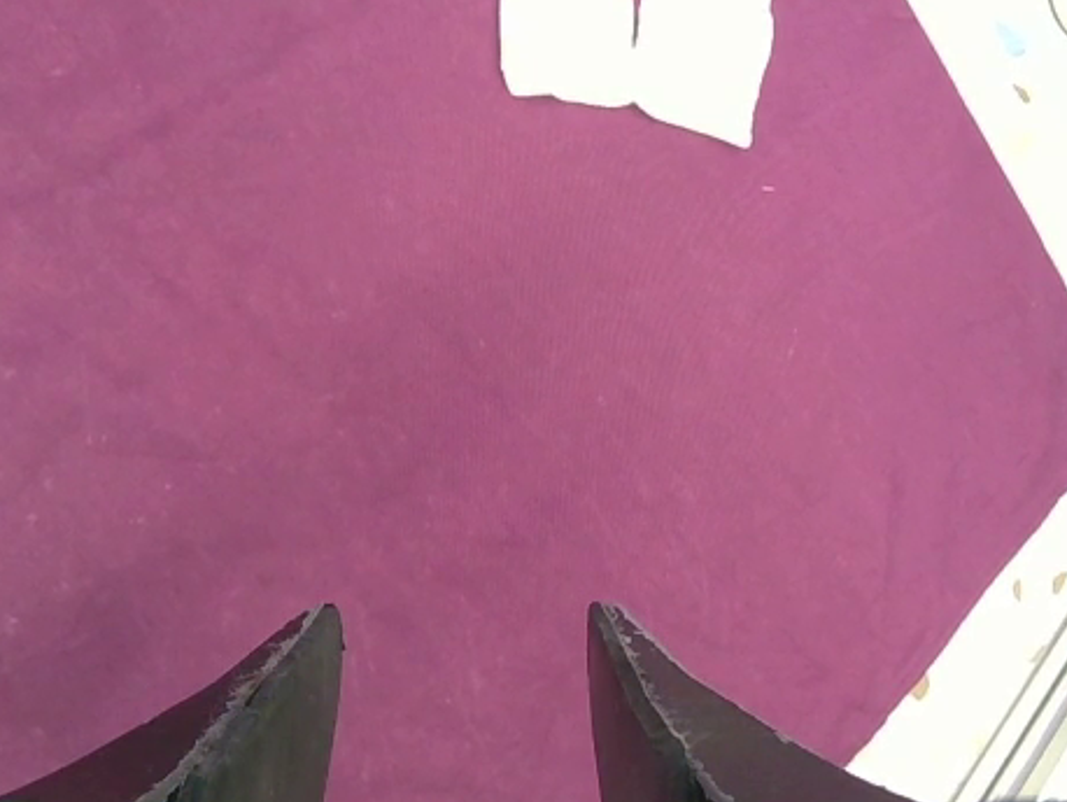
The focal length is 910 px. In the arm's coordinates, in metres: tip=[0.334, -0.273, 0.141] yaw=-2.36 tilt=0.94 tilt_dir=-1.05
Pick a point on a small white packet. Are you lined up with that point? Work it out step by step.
Small white packet: pixel (704, 38)
Where the gripper would land if it went straight down: (335, 570)
Offset right in the image ≈ 0.124 m
Offset up in the image ≈ 0.183 m
Image right, in the arm's axes = (cos(yaw), sin(yaw)) = (cos(-2.36), sin(-2.36)) = (-0.710, -0.704)
Image up, in the arm's axes = (-sin(yaw), cos(yaw)) = (0.704, -0.710)
Move = offset right · image right + offset up · image up = 0.124 · (-0.710, -0.704) + 0.183 · (0.704, -0.710) = (0.041, -0.217) m
Goal = tip + move = (0.334, -0.273) + (0.041, -0.217) = (0.375, -0.490) m
Distance to move = √(0.041² + (-0.217)²) = 0.221 m
Lined up (within 0.02 m)? 0.221 ≥ 0.02, so no
